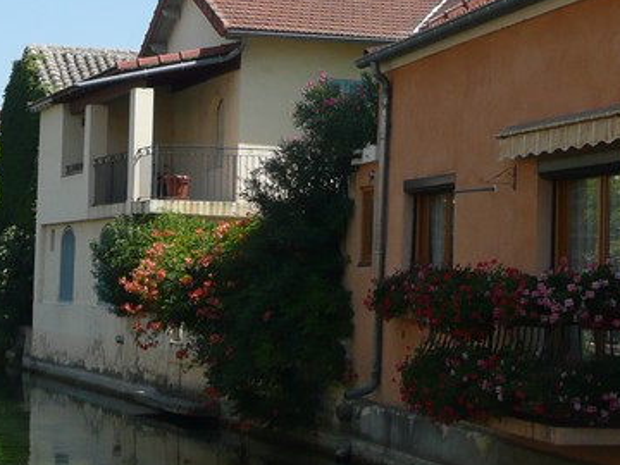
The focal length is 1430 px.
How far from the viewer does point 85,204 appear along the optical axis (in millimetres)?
28155

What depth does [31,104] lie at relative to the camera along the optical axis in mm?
32665

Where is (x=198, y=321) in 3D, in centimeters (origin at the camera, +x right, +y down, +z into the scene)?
(-148, 118, 1893)

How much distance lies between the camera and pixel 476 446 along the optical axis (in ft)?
45.7

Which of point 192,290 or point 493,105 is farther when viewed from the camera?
point 192,290

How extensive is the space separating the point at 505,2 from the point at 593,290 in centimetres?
353

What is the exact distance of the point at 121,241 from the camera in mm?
23185

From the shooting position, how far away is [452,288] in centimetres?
1252

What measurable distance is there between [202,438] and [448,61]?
7.04 metres

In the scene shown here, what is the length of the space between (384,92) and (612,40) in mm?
4698

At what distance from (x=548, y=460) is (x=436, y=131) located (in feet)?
13.6

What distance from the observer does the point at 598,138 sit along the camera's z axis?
461 inches

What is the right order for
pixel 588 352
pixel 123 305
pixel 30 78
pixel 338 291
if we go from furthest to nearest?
1. pixel 30 78
2. pixel 123 305
3. pixel 338 291
4. pixel 588 352

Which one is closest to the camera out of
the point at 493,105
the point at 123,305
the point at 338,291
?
the point at 493,105

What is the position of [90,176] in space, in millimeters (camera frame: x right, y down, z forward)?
(-4295, -1097, 27751)

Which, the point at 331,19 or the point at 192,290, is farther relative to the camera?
the point at 331,19

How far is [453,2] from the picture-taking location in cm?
2731

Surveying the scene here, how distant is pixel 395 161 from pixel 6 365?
62.8ft

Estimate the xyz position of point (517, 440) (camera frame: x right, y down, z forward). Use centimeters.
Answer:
(189, 189, 1312)

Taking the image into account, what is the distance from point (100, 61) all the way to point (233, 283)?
1929cm

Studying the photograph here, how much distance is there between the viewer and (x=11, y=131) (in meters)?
37.2

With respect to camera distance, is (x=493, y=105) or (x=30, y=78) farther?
(x=30, y=78)

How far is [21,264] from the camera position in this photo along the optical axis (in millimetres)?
34041
